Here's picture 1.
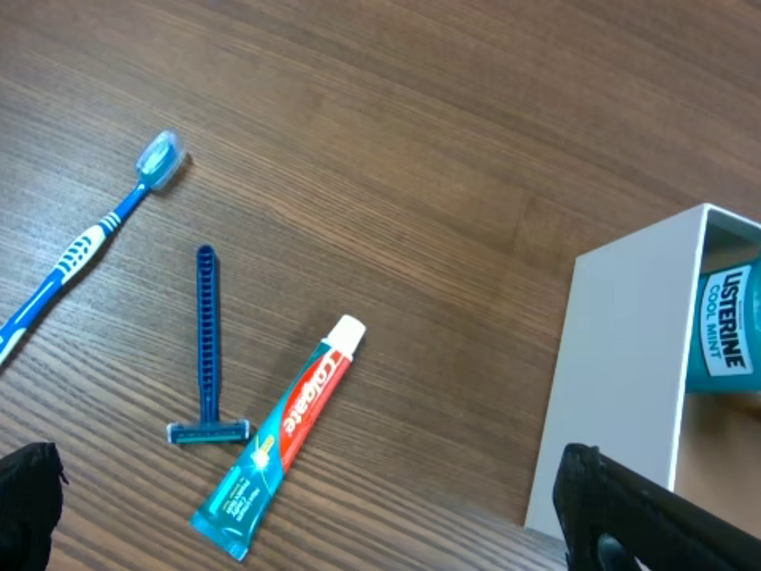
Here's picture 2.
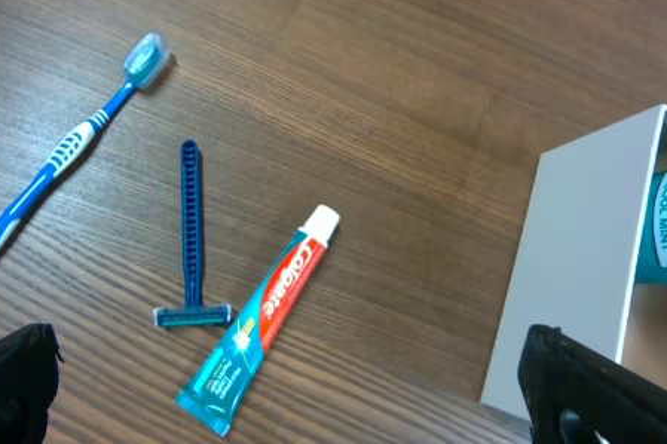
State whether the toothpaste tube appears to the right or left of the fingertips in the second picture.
Left.
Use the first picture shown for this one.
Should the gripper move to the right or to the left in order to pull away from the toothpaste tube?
Right.
